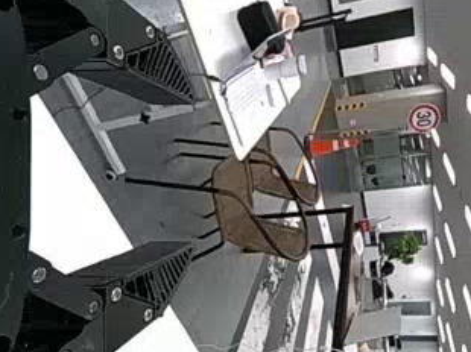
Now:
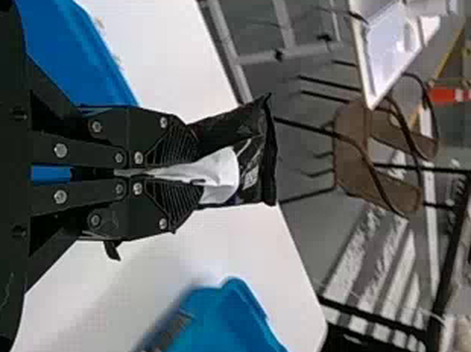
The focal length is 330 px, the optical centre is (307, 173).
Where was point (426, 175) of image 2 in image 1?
[320, 221]
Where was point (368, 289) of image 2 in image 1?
[282, 347]
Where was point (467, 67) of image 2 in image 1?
[340, 121]
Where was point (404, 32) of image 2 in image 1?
[266, 91]
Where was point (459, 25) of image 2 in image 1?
[325, 86]
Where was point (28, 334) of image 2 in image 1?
out of view
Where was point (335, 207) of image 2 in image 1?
[231, 266]
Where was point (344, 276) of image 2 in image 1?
[252, 339]
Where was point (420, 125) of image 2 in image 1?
[306, 175]
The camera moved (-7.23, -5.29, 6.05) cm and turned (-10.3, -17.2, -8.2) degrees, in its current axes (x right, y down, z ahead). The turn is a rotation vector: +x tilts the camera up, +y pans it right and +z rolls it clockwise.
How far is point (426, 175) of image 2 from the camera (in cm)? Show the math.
In image 1: (320, 221)
Lens distortion: small
Without the rotation = (320, 221) rotated by (10.3, 17.2, 8.2) degrees = (420, 171)
Disparity in x = 420 − 426 = -6 px, too small to triangulate
Depth by eye ≈ 526.2 cm
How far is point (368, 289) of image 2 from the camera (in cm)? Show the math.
In image 1: (282, 347)
Lens distortion: small
Without the rotation = (282, 347) rotated by (10.3, 17.2, 8.2) degrees = (361, 280)
Disparity in y = 280 − 289 = -9 px, too small to triangulate
Depth by eye ≈ 330.6 cm
